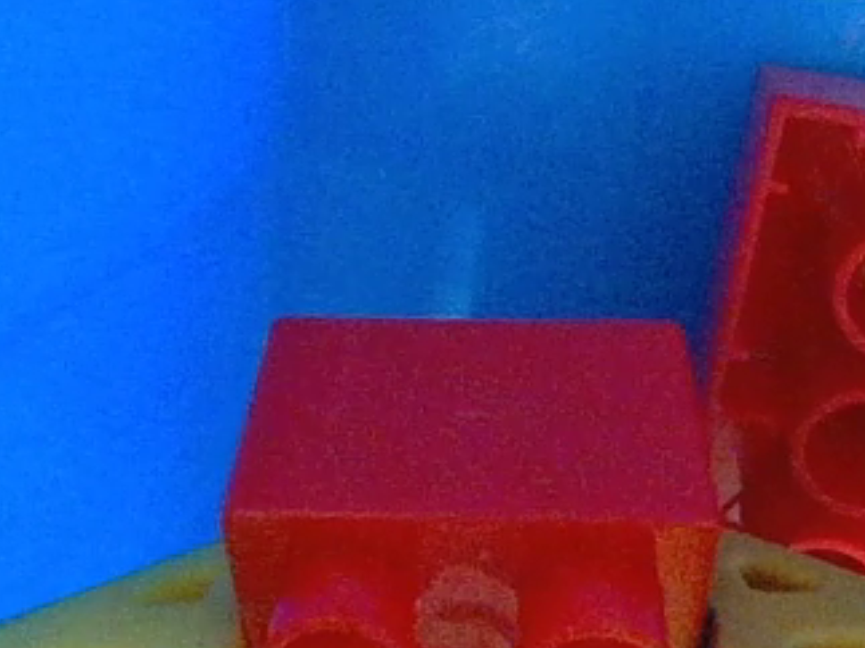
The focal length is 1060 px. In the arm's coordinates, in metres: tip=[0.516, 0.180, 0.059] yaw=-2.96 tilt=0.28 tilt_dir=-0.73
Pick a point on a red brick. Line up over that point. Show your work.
Red brick: pixel (467, 472)
Going straight down, the gripper lands at: (475, 590)
Offset right in the picture: about 0.003 m
Offset up in the picture: about 0.022 m
Picture right, in the arm's axes = (cos(yaw), sin(yaw)) = (cos(-2.96), sin(-2.96)) = (-0.984, -0.181)
Picture up, in the arm's axes = (-sin(yaw), cos(yaw)) = (0.181, -0.984)
Move = offset right * picture right + offset up * picture up = 0.003 * (-0.984, -0.181) + 0.022 * (0.181, -0.984) = (0.001, -0.022) m
Target = tip + move = (0.516, 0.180) + (0.001, -0.022) = (0.517, 0.158) m
Length of the move = sqrt(0.001^2 + (-0.022)^2) = 0.022 m
Lined up to begin with (within 0.02 m)? 0.022 >= 0.02, so no
